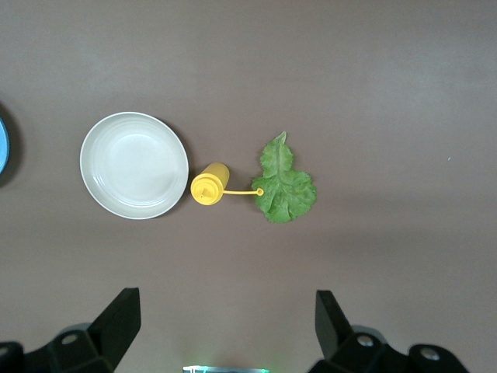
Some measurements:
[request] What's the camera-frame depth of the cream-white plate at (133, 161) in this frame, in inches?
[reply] Roughly 22.2 in from the viewpoint.
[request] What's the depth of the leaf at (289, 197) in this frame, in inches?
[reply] Roughly 22.6 in from the viewpoint.
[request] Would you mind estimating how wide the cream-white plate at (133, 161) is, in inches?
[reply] Probably around 7.7 in.
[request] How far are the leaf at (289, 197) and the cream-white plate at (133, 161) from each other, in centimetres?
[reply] About 30.1 cm apart.
